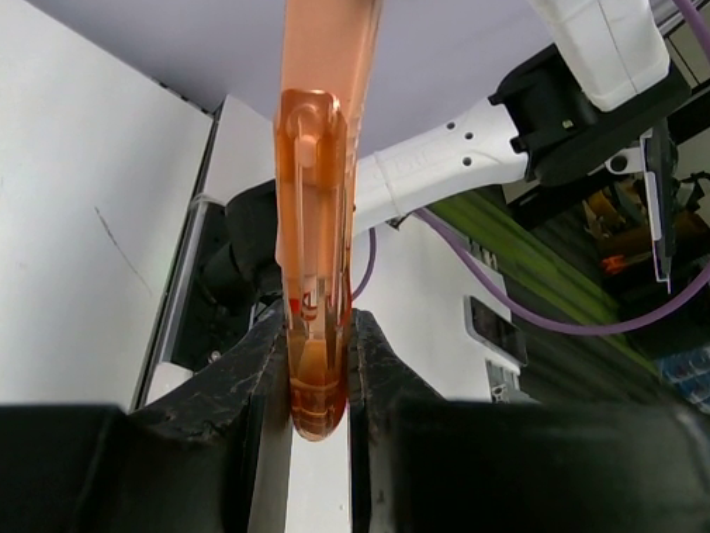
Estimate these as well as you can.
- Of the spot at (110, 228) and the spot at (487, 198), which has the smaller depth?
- The spot at (110, 228)
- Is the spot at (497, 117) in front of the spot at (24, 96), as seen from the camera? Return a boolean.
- True
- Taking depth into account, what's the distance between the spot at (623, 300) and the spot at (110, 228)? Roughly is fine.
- Approx. 154 inches
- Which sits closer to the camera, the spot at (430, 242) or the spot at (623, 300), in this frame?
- The spot at (430, 242)
